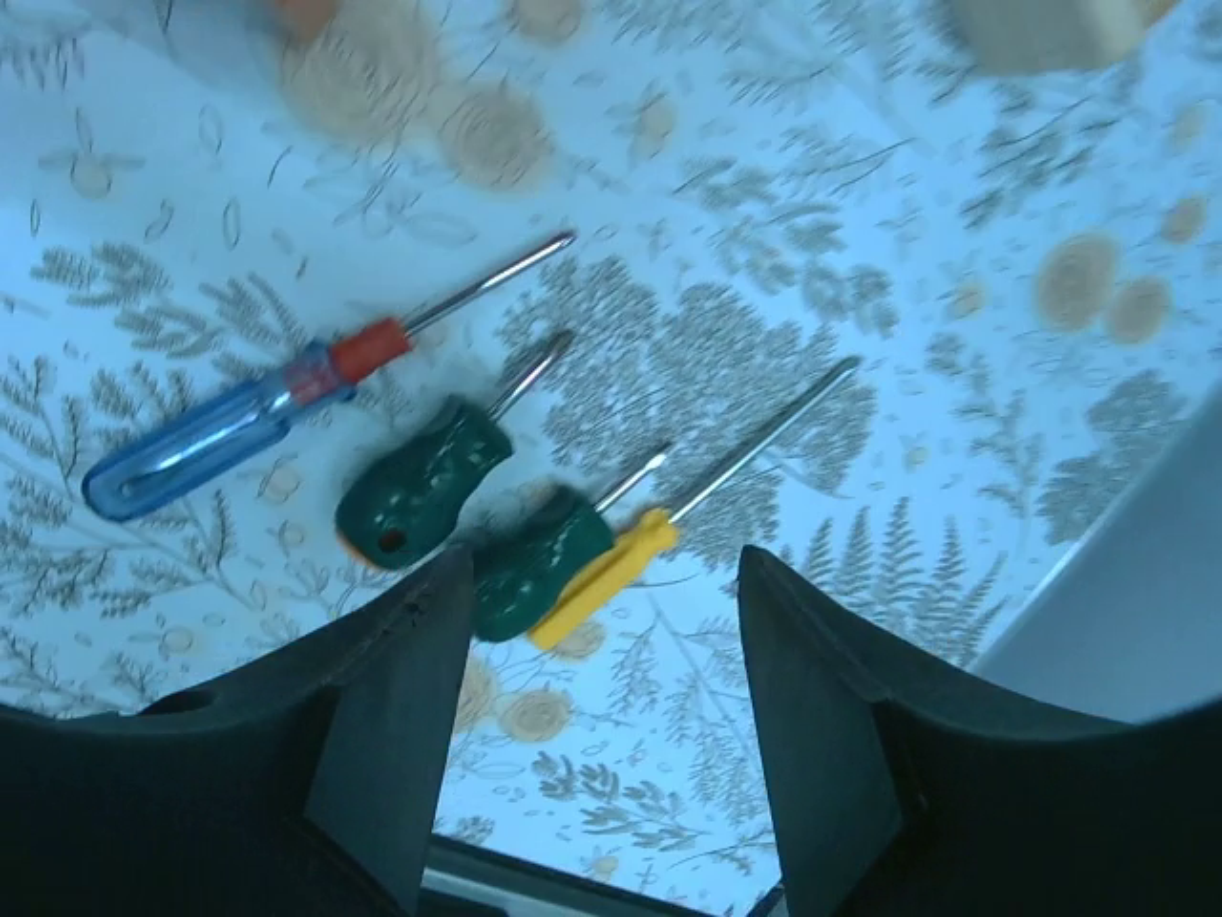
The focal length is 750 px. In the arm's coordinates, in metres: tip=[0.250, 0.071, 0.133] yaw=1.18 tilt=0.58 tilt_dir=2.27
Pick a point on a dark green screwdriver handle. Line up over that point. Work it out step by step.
Dark green screwdriver handle: pixel (401, 507)
Where the gripper would land: (508, 404)
Offset right in the picture ≈ -0.039 m
Offset up in the picture ≈ -0.020 m
Picture right, in the arm's axes = (cos(yaw), sin(yaw)) = (cos(1.18), sin(1.18)) = (0.381, 0.925)
Picture up, in the arm's axes = (-sin(yaw), cos(yaw)) = (-0.925, 0.381)
Move = offset right · picture right + offset up · picture up = -0.039 · (0.381, 0.925) + (-0.020) · (-0.925, 0.381) = (0.004, -0.044) m
New position = tip + move = (0.250, 0.071) + (0.004, -0.044) = (0.254, 0.027) m
Length of the move = √(0.004² + (-0.044)²) = 0.044 m
Lined up before the move (within 0.02 m)? 0.044 ≥ 0.02, so no
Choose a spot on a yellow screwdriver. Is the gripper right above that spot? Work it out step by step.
Yellow screwdriver: pixel (608, 574)
Where the gripper would land: (508, 404)
Offset right in the picture ≈ 0.030 m
Offset up in the picture ≈ -0.063 m
Picture right, in the arm's axes = (cos(yaw), sin(yaw)) = (cos(1.18), sin(1.18)) = (0.381, 0.925)
Picture up, in the arm's axes = (-sin(yaw), cos(yaw)) = (-0.925, 0.381)
Move = offset right · picture right + offset up · picture up = 0.030 · (0.381, 0.925) + (-0.063) · (-0.925, 0.381) = (0.070, 0.004) m
New position = tip + move = (0.250, 0.071) + (0.070, 0.004) = (0.320, 0.075) m
Length of the move = √(0.070² + 0.004²) = 0.070 m
Lined up (within 0.02 m)? 0.070 ≥ 0.02, so no
